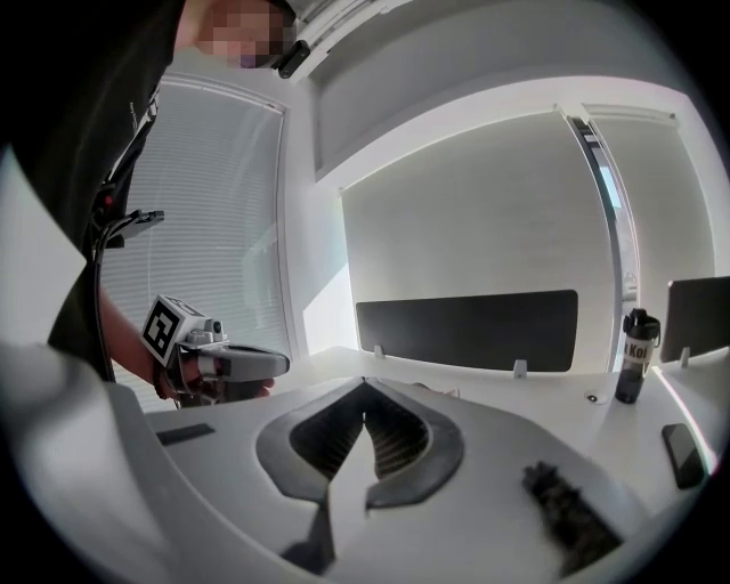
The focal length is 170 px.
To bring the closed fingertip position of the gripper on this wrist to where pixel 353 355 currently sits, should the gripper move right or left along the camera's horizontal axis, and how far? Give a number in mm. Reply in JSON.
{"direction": "left", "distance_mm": 60}

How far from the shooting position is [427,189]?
70.7 centimetres

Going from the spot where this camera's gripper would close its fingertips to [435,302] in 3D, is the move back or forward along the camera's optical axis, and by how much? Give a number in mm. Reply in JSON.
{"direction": "forward", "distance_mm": 446}

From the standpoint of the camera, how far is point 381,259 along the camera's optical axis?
2.930 feet

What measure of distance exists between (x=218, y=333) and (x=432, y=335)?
0.588m

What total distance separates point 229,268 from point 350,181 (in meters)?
0.848

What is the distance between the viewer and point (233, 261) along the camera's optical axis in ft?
2.100

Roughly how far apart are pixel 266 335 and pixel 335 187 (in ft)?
3.223

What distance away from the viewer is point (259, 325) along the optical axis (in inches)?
27.78

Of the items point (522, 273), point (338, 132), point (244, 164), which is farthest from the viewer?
point (338, 132)

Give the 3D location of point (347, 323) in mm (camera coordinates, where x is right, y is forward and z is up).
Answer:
(-122, 1061, -198)

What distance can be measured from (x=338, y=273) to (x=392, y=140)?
2.556 ft

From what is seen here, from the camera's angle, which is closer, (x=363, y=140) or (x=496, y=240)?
(x=496, y=240)

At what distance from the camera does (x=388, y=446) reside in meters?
0.079

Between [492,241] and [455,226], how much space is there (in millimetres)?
161

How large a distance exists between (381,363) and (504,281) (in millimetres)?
589

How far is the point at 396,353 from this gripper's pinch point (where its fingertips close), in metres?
0.620

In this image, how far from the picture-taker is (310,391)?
86 mm

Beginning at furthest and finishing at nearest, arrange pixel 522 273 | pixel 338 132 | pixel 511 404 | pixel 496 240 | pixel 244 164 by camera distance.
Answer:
pixel 338 132 → pixel 244 164 → pixel 496 240 → pixel 522 273 → pixel 511 404

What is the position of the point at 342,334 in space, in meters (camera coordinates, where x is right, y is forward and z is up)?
(-0.148, 1.031, -0.264)

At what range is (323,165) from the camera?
0.915 metres

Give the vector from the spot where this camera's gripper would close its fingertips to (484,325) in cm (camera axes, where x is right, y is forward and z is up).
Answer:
(36.2, 35.1, -4.9)

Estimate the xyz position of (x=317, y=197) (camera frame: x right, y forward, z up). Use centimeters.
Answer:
(-30.2, 95.9, 57.8)

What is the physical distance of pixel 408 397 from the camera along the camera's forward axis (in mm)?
81

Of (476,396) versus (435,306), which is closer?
(476,396)

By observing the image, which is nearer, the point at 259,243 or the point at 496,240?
the point at 496,240

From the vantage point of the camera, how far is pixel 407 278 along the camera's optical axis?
2.653 feet
